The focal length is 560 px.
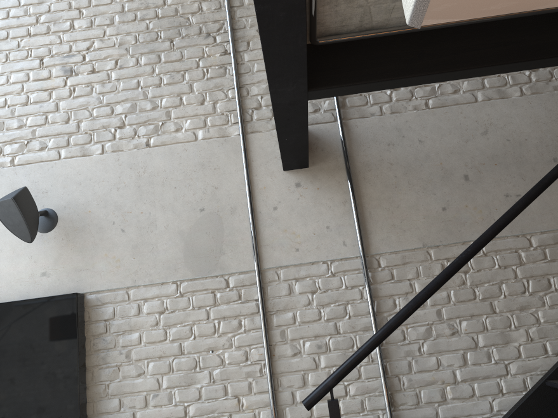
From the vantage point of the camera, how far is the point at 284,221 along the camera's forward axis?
312 cm

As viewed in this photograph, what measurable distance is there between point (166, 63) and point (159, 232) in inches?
41.2

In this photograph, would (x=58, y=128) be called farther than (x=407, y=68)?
Yes

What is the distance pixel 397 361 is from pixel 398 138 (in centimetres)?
120

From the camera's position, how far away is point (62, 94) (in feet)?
11.0

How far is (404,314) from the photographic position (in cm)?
208

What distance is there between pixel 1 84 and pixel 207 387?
2.19 meters

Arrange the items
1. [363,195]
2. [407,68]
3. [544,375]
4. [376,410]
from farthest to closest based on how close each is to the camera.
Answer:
1. [363,195]
2. [376,410]
3. [544,375]
4. [407,68]

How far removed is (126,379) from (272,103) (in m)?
1.70

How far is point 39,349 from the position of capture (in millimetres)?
2959

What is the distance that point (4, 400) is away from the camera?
115 inches

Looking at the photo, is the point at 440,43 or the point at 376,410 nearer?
the point at 440,43

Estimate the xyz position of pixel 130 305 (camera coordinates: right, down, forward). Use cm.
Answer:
(-80, 52, 308)

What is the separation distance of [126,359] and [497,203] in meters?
2.16

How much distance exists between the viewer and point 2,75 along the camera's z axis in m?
3.42

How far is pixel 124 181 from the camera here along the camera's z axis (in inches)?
127

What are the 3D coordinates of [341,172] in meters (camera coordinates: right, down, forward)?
(0.35, -0.20, 3.16)

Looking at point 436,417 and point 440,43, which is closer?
point 440,43

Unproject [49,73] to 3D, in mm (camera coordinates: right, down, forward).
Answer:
(-1407, -833, 3397)

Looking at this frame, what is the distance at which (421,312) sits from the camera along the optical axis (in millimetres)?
2985

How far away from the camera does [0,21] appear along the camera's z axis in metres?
3.49

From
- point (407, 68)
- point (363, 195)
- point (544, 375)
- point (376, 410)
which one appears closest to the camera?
point (407, 68)

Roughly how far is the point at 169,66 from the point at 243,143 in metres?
0.69
